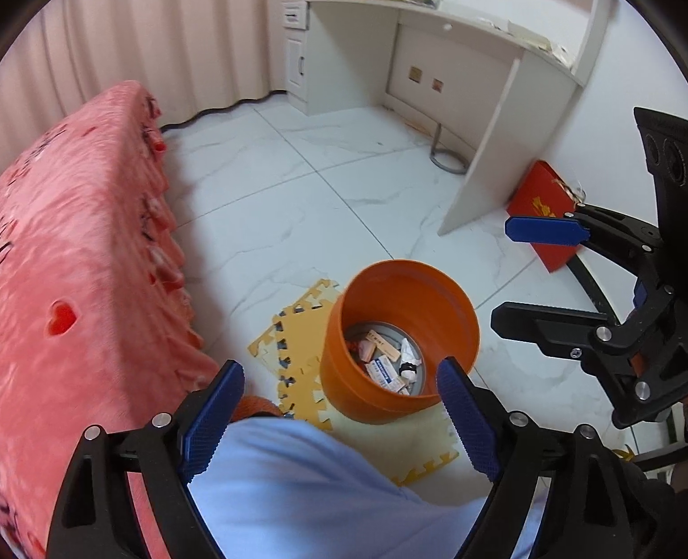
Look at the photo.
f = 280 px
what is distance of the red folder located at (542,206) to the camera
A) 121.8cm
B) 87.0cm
B) 87.0cm
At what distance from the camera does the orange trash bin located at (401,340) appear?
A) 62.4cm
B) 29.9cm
A) 62.4cm
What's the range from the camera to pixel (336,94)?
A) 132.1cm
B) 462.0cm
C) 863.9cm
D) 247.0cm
A) 132.1cm
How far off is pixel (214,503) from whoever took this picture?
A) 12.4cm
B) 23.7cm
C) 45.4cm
A) 12.4cm
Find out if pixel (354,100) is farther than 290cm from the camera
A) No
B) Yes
A) No
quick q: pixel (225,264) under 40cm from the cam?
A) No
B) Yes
A) No
